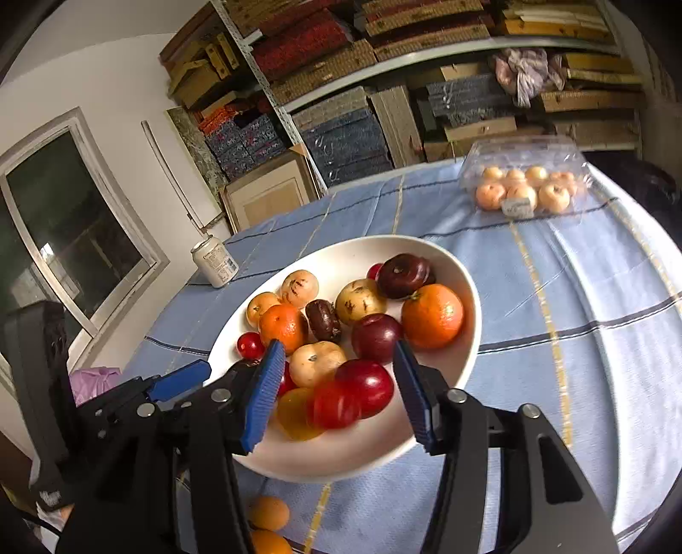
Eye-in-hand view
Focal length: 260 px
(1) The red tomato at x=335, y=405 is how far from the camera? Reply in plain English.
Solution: In camera coordinates, the red tomato at x=335, y=405 has a depth of 140mm.
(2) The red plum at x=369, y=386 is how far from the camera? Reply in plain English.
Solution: In camera coordinates, the red plum at x=369, y=386 has a depth of 148mm.
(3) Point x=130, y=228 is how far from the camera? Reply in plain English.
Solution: In camera coordinates, point x=130, y=228 has a depth of 1101mm.
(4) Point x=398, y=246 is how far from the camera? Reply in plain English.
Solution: In camera coordinates, point x=398, y=246 has a depth of 267mm.
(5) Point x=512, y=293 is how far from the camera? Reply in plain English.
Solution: In camera coordinates, point x=512, y=293 has a depth of 192mm.
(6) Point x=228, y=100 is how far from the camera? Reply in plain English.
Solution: In camera coordinates, point x=228, y=100 has a depth of 1242mm.
